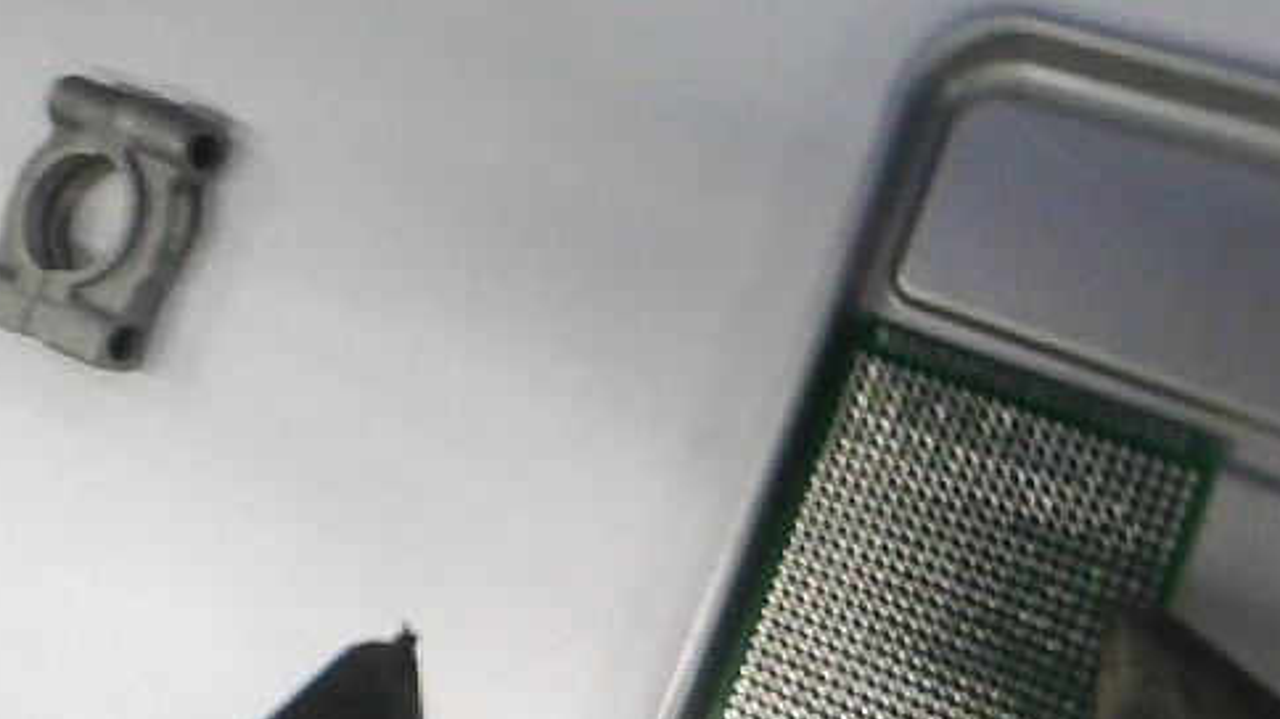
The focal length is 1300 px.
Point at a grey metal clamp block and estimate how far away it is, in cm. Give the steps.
Location: (91, 305)
Edge pixels: (45, 341), (151, 96)
Size in pixels = sqrt((151 - 45)^2 + (341 - 96)^2) = 267 px
Physical size ≈ 5.2 cm
Distance from the camera = focal length * physical size / size in pixels = 1300 * 5.2 / 267 = 25.3 cm
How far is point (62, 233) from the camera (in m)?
0.267
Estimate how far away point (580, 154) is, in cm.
23.9
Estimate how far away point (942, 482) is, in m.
0.209
